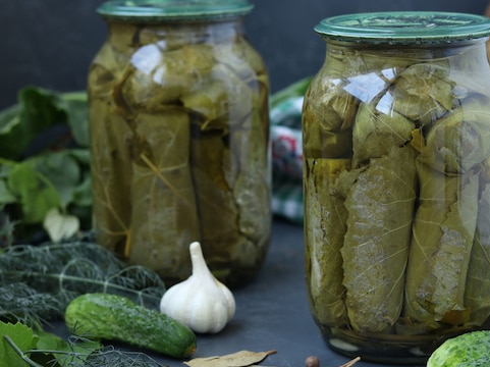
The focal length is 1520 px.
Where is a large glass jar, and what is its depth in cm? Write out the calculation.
Location: (406, 184)
Edges: (403, 361), (410, 12)
Apparent size = sqrt((410 - 403)^2 + (361 - 12)^2) = 349 px
True size ≈ 16.7 cm
Distance from the camera = focal length * true size / apparent size = 1520 * 16.7 / 349 = 72.7 cm
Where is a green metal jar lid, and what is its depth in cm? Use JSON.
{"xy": [406, 28], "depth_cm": 71.7}
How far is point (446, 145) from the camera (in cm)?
71.9
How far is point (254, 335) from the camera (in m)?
0.810
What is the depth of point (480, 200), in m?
0.734
